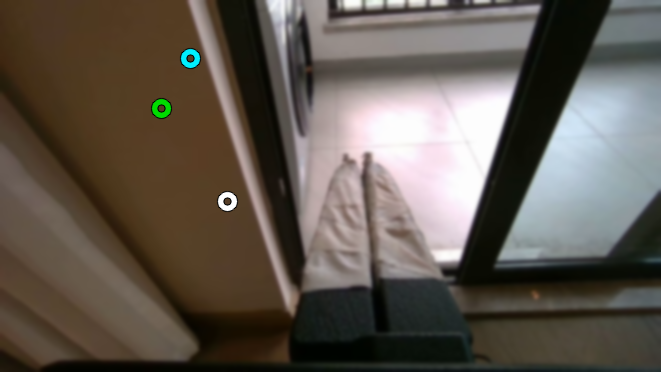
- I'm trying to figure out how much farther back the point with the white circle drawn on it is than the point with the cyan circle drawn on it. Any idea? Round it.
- 20 cm
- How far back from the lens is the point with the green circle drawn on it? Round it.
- 50 cm
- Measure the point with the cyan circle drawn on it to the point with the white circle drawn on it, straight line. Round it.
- 28 cm
